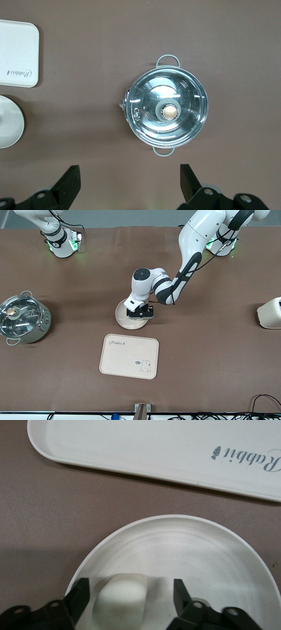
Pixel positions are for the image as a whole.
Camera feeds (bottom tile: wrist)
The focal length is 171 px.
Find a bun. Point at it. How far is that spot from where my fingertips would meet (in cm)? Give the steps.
Where the fingertips would meet: at (131, 590), depth ≈ 16.4 cm
Bun: at (121, 595), depth ≈ 13.8 cm
Forward = object depth − fingertip depth = 13.8 − 16.4 = -2.6 cm
Right of the fingertips ≈ -0.7 cm
Down from the fingertips ≈ -0.6 cm
Straight-line distance = √(forward² + right² + down²) = √((-2.6)² + (-0.7)² + (-0.6)²) = 2.8 cm
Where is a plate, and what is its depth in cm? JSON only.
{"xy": [197, 551], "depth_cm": 16.3}
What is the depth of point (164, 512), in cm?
17.6
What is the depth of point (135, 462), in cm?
17.5
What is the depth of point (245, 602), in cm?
16.2
